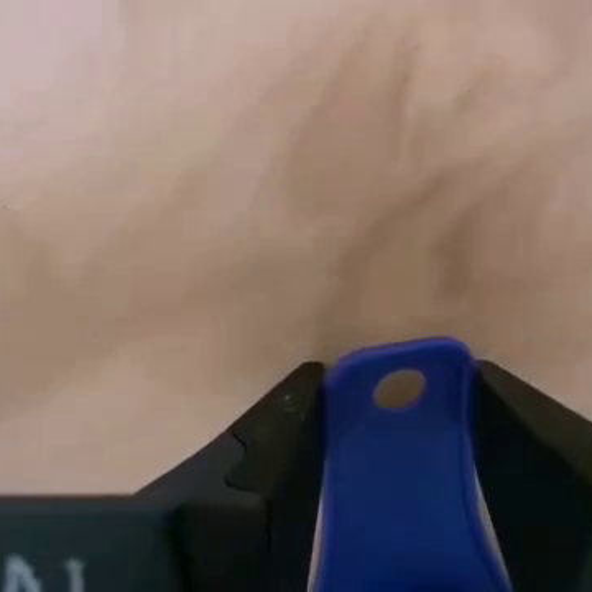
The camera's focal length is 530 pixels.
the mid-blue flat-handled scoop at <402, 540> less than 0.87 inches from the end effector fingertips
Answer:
nope
